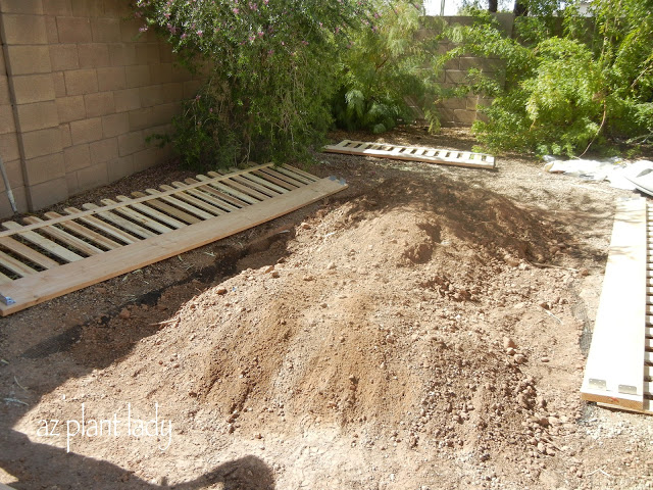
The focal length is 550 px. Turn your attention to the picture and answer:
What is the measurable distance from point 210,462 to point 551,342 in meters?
2.16

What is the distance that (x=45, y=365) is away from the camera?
2.98 meters

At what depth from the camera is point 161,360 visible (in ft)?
9.91

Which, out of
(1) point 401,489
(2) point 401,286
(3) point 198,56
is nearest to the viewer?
(1) point 401,489

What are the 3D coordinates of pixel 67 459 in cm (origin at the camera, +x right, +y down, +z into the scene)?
(-111, 92, 236)

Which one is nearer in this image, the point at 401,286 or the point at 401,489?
the point at 401,489

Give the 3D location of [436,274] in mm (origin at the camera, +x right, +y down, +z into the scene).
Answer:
(786, 208, 3945)

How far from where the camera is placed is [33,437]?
2.46m

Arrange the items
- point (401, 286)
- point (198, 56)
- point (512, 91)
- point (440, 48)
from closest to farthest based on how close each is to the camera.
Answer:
point (401, 286) < point (198, 56) < point (512, 91) < point (440, 48)

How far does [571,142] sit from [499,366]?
5.10m

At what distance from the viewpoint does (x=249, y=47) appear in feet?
16.8

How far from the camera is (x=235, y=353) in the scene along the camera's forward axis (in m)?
2.95

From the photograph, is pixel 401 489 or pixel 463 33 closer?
pixel 401 489

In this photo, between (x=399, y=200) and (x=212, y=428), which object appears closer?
(x=212, y=428)

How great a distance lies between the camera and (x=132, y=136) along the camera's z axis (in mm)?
5887

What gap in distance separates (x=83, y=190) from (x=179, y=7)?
198 cm

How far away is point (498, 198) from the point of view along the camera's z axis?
5355 mm

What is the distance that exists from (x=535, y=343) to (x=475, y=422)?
988mm

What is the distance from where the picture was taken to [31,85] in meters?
4.62

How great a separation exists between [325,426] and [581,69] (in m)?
6.06

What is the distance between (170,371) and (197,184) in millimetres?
2829

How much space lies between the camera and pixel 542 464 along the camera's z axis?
243 centimetres

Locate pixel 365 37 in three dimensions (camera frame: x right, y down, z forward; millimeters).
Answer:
(575, -3039, 8062)
